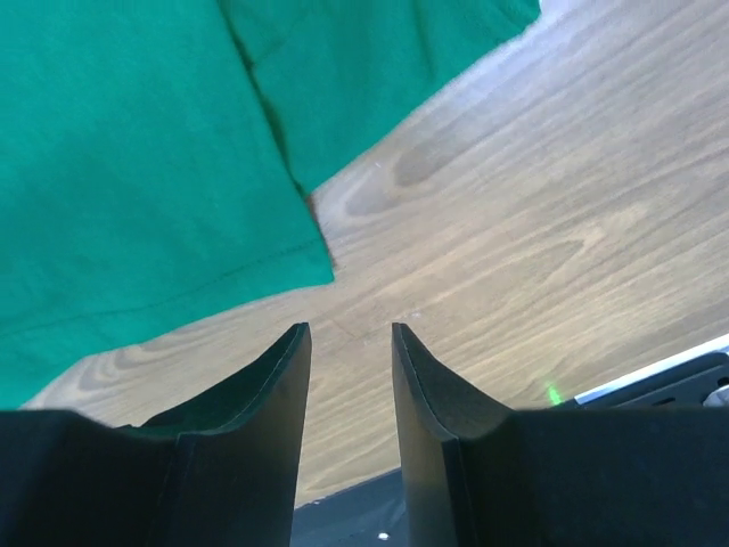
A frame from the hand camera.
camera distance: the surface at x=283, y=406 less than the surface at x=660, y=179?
yep
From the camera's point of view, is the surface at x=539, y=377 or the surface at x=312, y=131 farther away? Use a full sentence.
Given the surface at x=312, y=131 and the surface at x=539, y=377, the farther one from the lens is the surface at x=539, y=377.
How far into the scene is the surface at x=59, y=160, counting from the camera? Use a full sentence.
From where the picture was taken, the surface at x=59, y=160 is about 158 millimetres away.
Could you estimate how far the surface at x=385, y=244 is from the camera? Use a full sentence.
Looking through the camera, the surface at x=385, y=244 is about 193 millimetres away.
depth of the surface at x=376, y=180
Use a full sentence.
The z-distance from the camera to the surface at x=376, y=180 is 173 millimetres.
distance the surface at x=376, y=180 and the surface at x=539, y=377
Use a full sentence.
The actual distance between the surface at x=376, y=180 and the surface at x=539, y=377 is close to 161 millimetres.
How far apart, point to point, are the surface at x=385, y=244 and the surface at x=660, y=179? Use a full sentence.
Going straight from the surface at x=385, y=244 to the surface at x=660, y=179 covers 115 millimetres.
